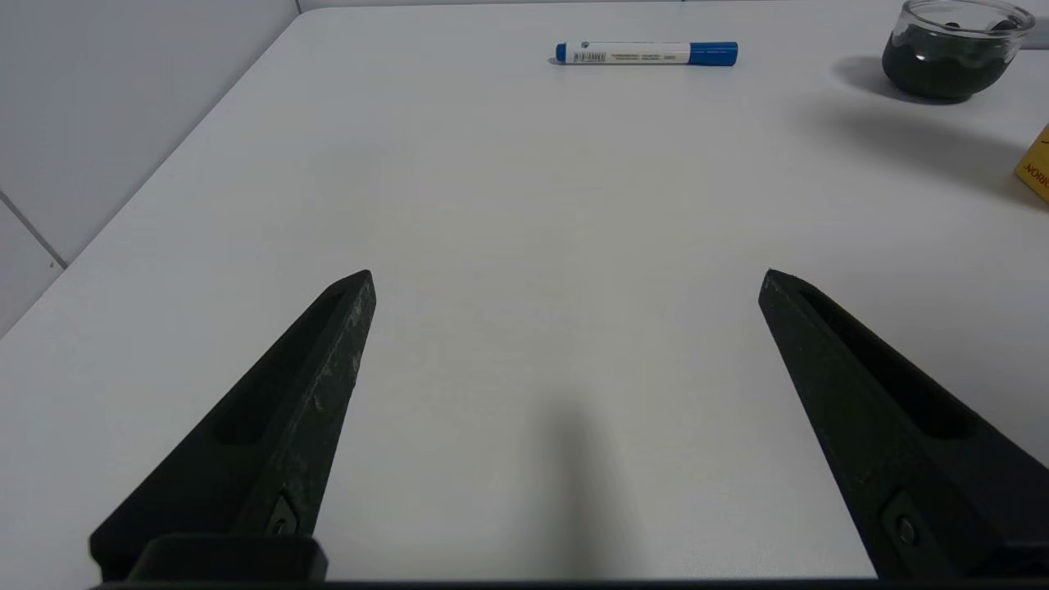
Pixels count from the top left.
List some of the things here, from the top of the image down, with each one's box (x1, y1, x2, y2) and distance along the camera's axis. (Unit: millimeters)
1. glass jar: [882, 0, 1035, 100], 344 mm
2. blue whiteboard marker: [555, 41, 738, 66], 412 mm

